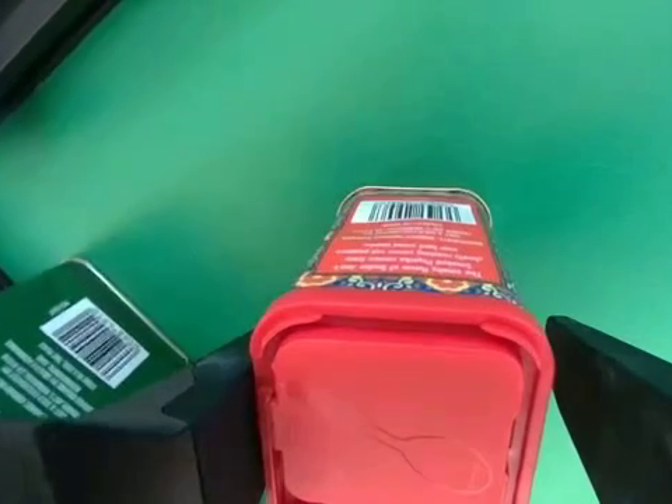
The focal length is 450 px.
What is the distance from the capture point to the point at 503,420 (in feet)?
0.266

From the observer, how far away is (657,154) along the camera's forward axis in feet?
0.447

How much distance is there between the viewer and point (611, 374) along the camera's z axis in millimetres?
73

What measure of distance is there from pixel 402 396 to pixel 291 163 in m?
0.101

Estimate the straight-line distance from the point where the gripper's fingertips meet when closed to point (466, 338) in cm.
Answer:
2.7

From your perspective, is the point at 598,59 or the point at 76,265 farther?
the point at 76,265

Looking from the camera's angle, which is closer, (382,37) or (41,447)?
(41,447)

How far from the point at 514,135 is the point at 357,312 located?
9.3 centimetres

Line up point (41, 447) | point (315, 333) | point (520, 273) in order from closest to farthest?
point (41, 447) < point (315, 333) < point (520, 273)

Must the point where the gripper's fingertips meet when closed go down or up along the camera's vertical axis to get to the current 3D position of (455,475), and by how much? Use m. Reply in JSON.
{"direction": "down", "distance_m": 0.024}

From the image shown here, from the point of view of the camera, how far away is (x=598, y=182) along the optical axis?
14.3 cm

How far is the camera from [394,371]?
0.082m

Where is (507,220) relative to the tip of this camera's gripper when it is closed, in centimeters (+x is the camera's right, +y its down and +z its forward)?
(3.9, -3.1, 4.6)

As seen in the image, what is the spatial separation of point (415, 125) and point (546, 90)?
1.67 inches

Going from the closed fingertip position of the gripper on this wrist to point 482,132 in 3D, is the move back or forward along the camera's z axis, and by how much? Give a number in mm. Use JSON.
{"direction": "forward", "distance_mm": 36}

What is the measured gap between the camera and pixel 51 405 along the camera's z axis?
5.39 inches

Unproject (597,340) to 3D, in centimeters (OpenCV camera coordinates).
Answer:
(5.0, 1.7, 8.1)

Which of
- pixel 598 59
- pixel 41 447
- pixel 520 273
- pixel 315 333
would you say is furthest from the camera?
pixel 520 273

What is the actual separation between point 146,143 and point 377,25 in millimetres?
90

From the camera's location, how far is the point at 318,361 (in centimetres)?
8.5

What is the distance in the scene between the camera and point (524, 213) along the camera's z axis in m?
0.151

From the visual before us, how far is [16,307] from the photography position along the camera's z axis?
149 mm

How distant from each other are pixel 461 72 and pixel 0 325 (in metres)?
0.157

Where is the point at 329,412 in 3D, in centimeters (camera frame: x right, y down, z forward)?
(-0.1, 3.1, 8.7)

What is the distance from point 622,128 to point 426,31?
6.9 centimetres

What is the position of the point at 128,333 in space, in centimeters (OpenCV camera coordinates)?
(-7.5, 3.0, 17.2)

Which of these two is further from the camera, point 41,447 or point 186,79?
point 186,79
